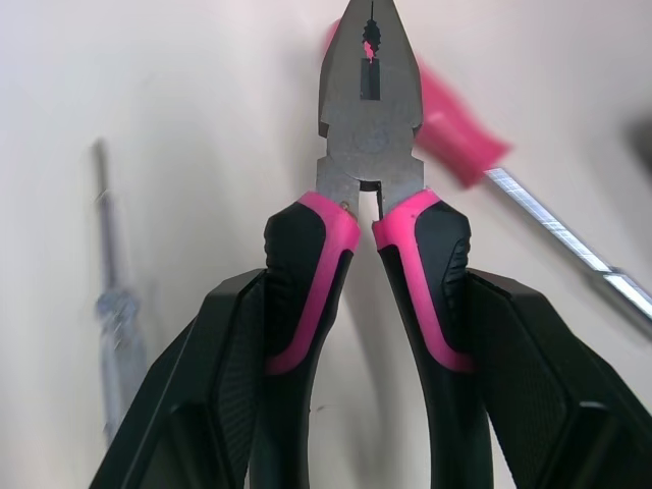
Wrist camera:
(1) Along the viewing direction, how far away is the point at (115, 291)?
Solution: 0.125 m
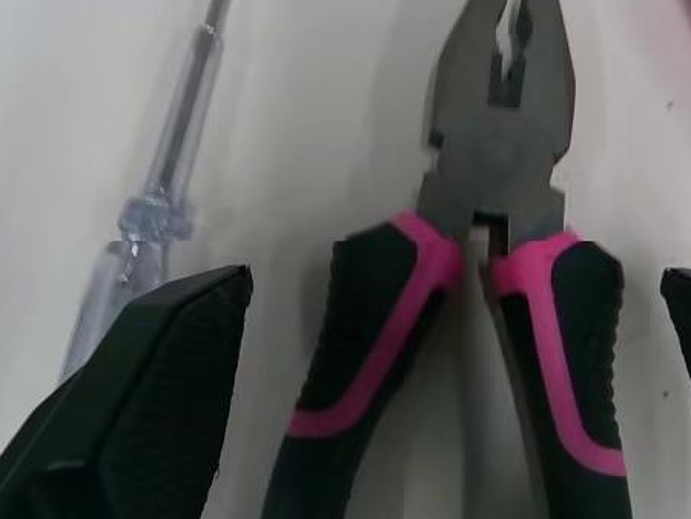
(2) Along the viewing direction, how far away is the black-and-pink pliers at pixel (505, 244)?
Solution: 0.097 m
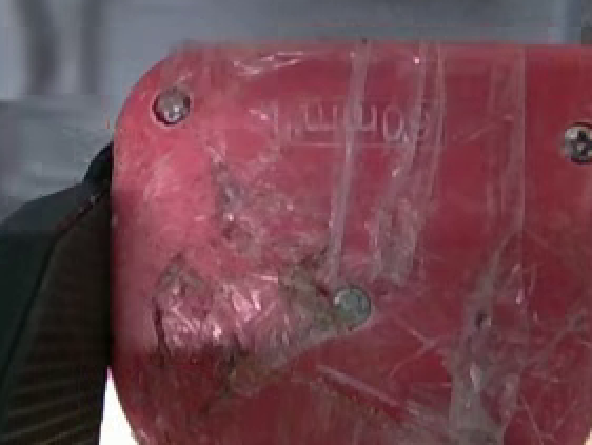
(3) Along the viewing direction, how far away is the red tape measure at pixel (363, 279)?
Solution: 0.090 m
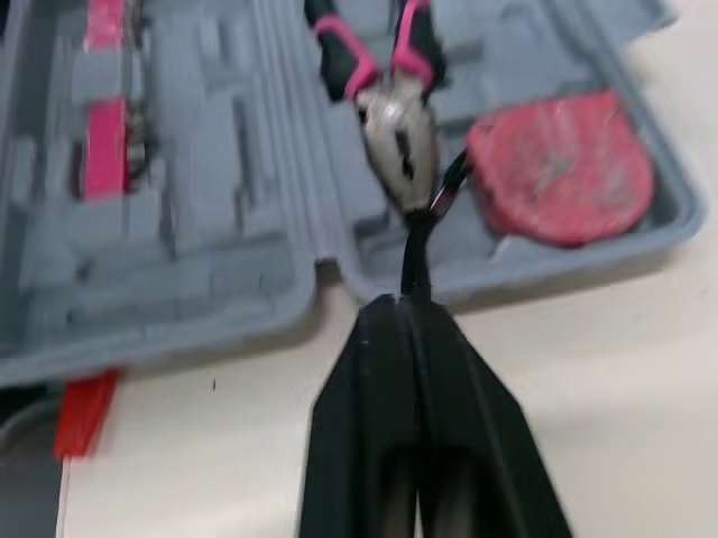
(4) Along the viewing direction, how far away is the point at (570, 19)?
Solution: 0.185 m
